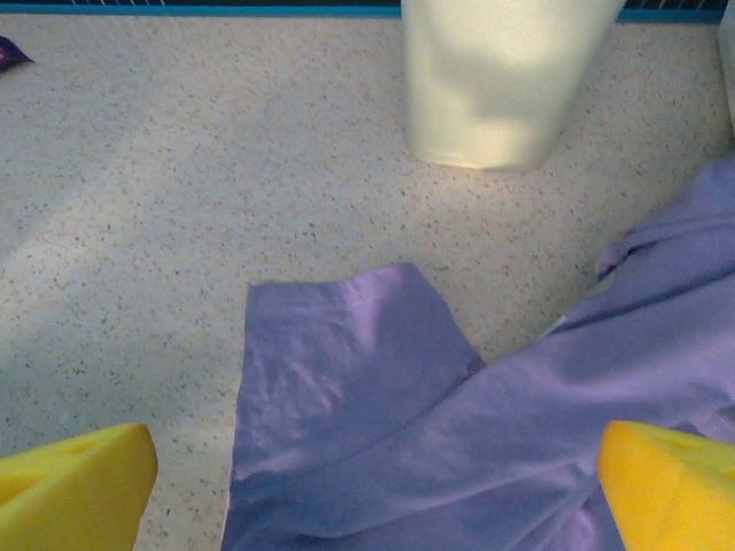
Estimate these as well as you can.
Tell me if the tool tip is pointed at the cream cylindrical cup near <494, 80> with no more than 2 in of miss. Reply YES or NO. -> NO.
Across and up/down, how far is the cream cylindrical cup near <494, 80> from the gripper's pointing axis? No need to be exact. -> Right 8 cm / up 6 cm.
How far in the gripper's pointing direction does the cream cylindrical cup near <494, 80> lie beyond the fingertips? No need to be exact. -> 24 cm.
